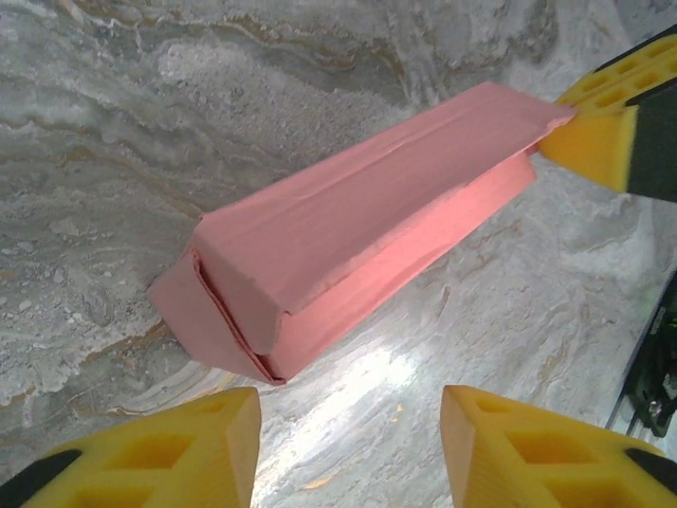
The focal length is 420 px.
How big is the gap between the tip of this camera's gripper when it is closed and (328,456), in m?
0.153

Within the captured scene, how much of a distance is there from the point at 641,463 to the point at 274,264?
0.255ft

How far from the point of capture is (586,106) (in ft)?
0.531

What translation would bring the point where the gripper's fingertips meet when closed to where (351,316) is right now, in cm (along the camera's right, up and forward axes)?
(0.1, 1.6, 3.4)

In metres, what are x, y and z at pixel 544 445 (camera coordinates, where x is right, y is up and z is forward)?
(0.034, -0.033, 0.070)

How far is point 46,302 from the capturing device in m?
0.170

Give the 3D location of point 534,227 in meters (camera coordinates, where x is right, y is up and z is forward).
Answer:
(0.163, 0.024, 0.352)

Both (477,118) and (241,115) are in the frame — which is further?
(241,115)

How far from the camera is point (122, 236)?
0.189 meters

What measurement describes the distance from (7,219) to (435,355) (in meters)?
0.239

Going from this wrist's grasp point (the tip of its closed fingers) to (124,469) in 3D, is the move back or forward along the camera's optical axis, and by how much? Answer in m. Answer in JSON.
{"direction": "back", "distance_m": 0.029}

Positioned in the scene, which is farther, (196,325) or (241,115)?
(241,115)

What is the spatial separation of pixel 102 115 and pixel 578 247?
38.7 cm

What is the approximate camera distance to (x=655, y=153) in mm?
150

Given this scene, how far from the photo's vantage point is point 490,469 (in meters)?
0.063

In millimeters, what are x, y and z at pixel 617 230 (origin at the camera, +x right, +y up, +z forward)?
(284, 25, 427)

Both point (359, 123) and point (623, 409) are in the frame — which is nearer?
point (359, 123)

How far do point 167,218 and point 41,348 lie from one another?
7.5 centimetres

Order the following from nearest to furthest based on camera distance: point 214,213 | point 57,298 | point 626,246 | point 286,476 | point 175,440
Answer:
point 175,440 < point 214,213 < point 57,298 < point 286,476 < point 626,246

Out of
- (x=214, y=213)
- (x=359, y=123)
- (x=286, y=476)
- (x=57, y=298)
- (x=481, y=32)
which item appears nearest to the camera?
(x=214, y=213)

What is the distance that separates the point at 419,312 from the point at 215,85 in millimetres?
183

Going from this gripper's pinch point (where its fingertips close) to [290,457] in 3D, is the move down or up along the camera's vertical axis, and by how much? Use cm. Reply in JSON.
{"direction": "down", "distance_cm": 7.1}

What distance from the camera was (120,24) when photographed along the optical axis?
0.201m

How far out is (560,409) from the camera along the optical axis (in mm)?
337

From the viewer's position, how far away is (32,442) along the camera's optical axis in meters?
0.162

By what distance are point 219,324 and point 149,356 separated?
0.275 ft

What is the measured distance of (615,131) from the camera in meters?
0.149
